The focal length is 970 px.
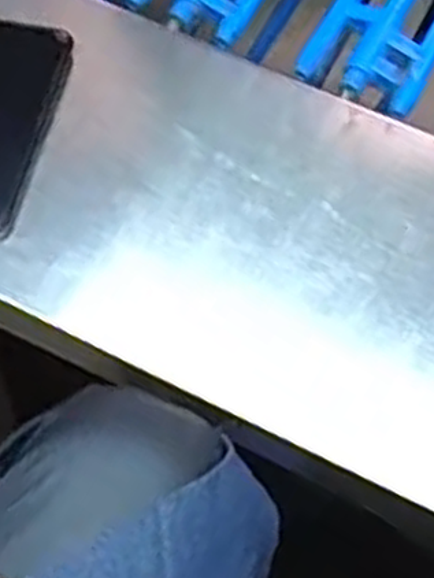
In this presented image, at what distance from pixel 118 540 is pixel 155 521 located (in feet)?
0.066

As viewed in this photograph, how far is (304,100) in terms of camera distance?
0.648 meters

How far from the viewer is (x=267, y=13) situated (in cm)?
100.7

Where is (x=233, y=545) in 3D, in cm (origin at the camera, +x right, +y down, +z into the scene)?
(0.9, 14.2, 54.2)

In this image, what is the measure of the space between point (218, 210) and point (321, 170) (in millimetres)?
73

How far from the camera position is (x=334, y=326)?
574mm

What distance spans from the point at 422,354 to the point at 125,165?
22.4cm

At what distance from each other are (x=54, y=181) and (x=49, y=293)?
0.076m

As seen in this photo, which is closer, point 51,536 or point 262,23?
point 51,536

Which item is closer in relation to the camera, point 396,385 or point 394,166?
point 396,385

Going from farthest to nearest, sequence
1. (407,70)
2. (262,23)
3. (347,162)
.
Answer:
(262,23), (407,70), (347,162)

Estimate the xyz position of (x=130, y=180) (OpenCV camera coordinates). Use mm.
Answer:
(-55, -70, 622)

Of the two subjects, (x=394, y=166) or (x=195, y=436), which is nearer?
(x=195, y=436)

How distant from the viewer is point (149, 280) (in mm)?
593

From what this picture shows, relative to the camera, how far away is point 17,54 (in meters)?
0.659

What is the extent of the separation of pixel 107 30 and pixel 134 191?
0.131 meters

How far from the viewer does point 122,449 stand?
51.5 cm

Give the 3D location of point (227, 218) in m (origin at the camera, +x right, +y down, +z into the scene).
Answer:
(0.007, -0.045, 0.611)

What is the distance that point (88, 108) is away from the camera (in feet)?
2.120

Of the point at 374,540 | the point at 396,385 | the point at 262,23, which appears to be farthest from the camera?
the point at 262,23

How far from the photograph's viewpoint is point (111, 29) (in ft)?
2.206

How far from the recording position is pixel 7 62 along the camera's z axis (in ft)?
2.151

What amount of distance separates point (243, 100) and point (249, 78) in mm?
19
